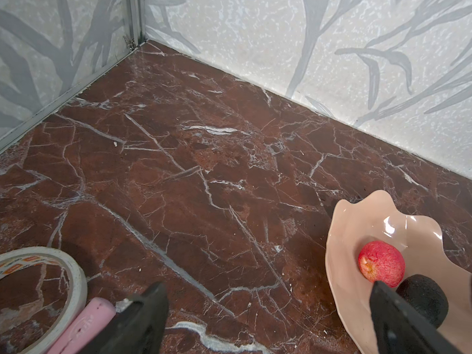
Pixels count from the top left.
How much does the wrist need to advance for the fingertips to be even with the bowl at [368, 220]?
22.9 cm.
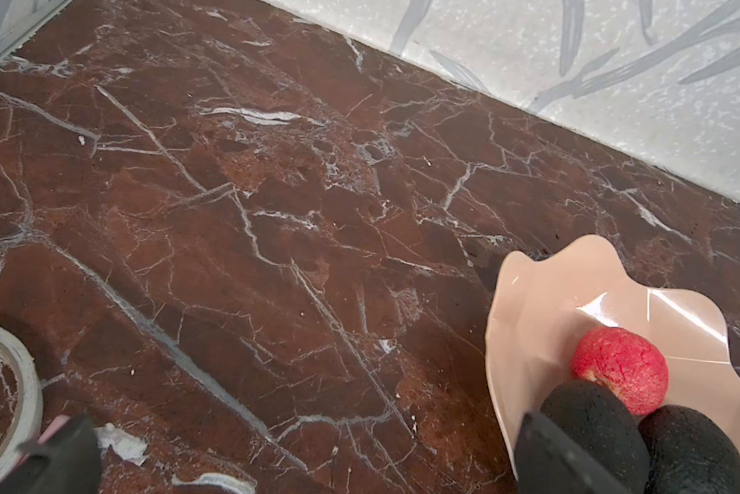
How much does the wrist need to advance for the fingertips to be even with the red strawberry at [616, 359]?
16.9 cm.
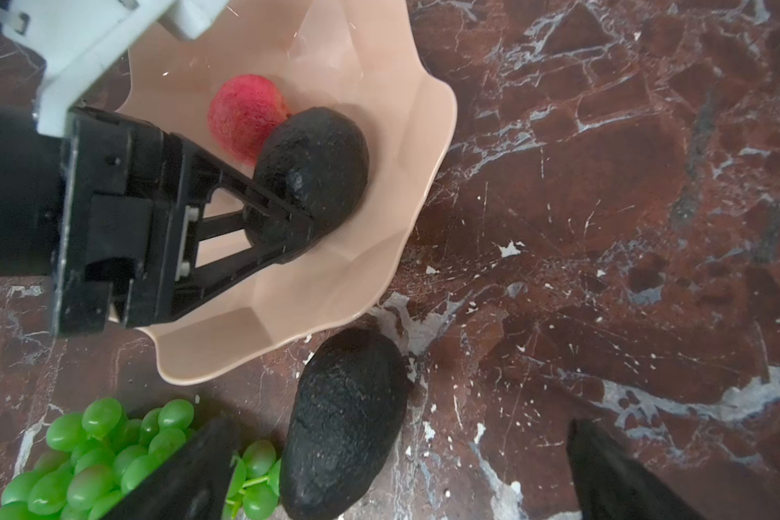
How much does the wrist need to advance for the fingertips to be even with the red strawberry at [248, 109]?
16.8 cm.
